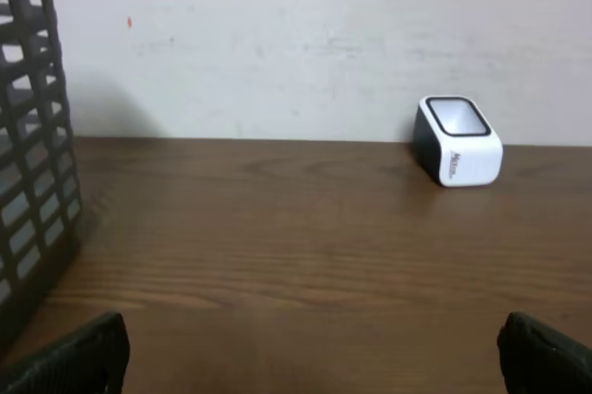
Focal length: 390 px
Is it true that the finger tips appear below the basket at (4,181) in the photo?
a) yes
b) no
a
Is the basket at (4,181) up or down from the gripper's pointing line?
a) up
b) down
b
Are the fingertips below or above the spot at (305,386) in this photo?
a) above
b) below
a
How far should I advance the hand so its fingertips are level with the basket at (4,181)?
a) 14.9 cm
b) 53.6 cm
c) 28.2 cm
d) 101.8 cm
a
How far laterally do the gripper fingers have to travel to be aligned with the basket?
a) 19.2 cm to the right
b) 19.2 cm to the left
b
